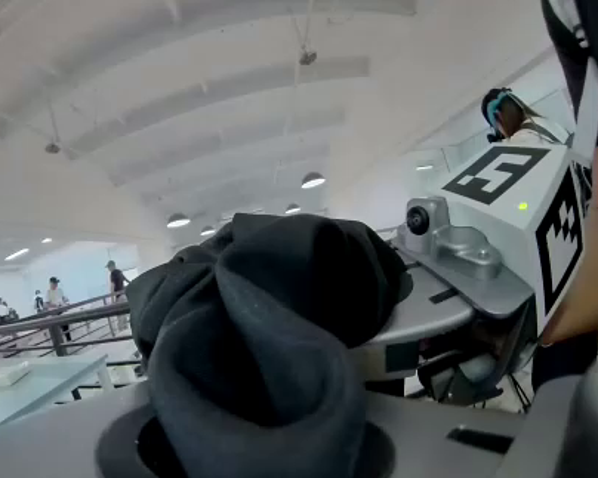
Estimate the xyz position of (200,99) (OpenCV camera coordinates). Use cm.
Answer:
(-146.2, -231.3, 309.0)

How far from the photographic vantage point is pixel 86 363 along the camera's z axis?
74.3 centimetres

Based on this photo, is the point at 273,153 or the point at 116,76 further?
the point at 273,153

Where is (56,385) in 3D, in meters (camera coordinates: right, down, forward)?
(-1.002, 0.651, 0.481)

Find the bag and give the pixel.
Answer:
(258, 379)

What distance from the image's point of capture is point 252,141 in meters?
4.467

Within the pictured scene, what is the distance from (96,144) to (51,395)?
412.1 cm

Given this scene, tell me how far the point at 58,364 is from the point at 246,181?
5.354m

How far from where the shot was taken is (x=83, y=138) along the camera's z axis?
2418mm

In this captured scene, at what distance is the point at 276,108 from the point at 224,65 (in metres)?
1.346

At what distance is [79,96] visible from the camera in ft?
5.623

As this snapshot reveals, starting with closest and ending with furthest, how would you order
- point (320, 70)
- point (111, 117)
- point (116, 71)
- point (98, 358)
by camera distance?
point (98, 358)
point (116, 71)
point (111, 117)
point (320, 70)

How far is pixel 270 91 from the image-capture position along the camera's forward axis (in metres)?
3.410

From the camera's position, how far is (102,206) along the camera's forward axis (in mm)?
3571

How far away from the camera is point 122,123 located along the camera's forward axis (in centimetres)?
267.8

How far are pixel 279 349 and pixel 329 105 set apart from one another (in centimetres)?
481.6

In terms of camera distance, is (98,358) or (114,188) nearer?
(98,358)

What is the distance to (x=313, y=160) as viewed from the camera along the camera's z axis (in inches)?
222.20
